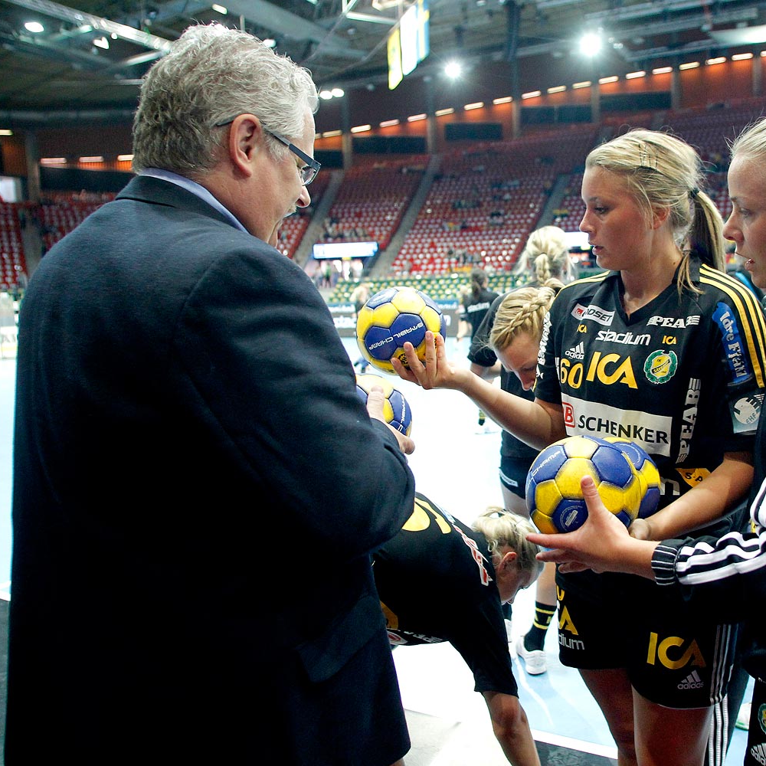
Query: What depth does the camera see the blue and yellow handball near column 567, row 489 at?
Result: about 53.1 inches
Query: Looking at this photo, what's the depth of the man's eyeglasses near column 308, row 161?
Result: about 47.1 inches
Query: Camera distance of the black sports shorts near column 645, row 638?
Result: about 58.2 inches
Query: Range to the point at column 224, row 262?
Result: about 38.4 inches
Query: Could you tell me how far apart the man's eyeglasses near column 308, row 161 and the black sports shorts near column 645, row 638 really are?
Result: about 36.1 inches
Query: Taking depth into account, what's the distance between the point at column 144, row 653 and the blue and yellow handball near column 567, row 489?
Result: about 24.4 inches
